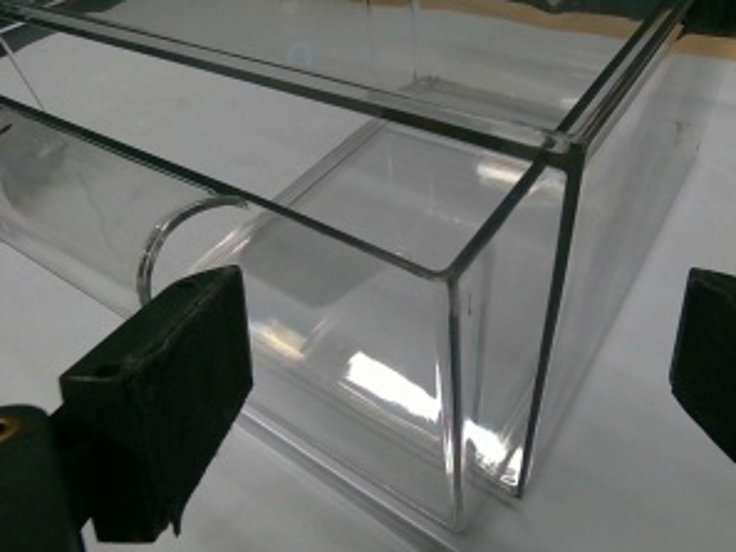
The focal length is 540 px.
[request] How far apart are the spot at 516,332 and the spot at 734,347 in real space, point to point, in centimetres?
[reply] About 3.3 centimetres
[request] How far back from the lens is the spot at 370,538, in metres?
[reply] About 0.145 metres
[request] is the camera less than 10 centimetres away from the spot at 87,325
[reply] No
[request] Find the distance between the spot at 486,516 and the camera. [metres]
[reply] About 0.143 metres
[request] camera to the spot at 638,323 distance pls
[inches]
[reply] About 7.0 inches
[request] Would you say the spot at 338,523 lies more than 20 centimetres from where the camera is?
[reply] No
